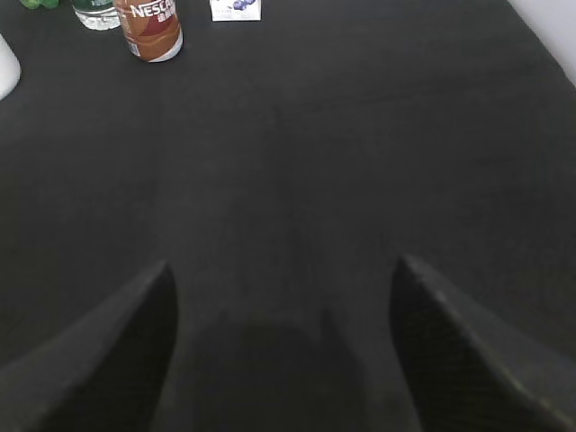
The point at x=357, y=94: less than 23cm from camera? No.
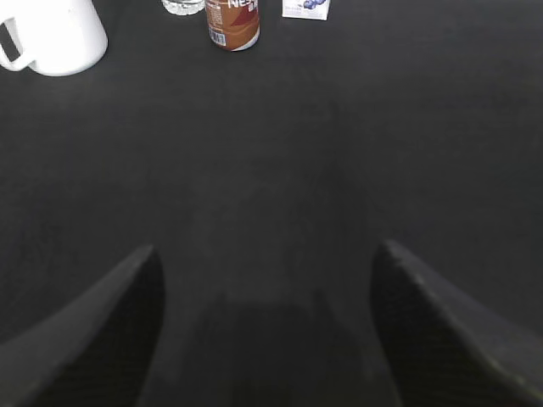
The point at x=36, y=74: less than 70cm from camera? Yes.
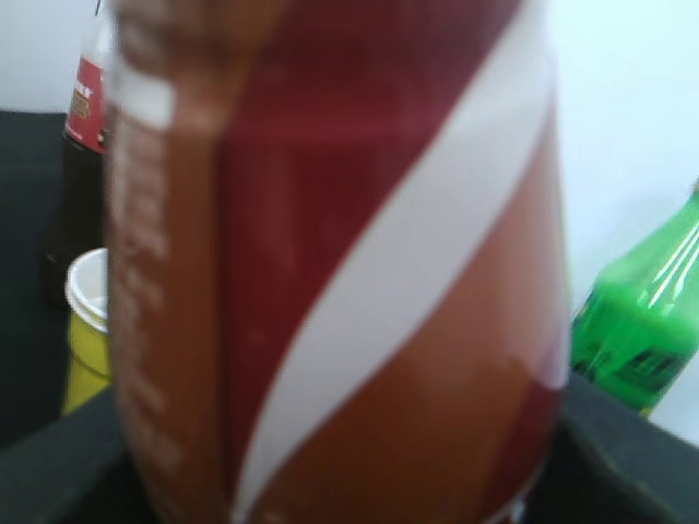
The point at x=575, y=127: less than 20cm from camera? No.
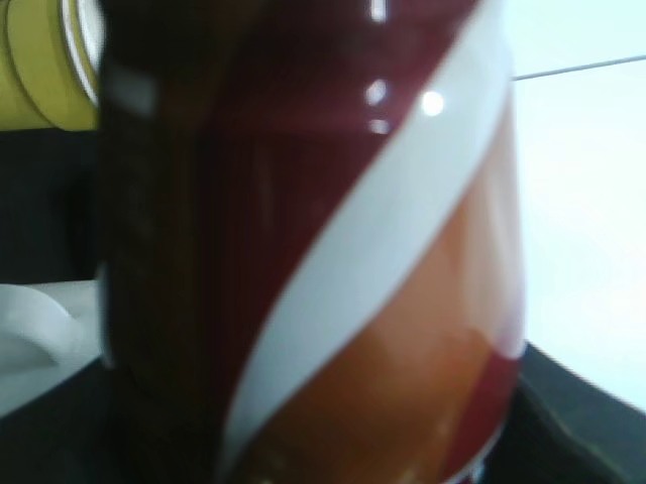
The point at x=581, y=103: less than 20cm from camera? No.
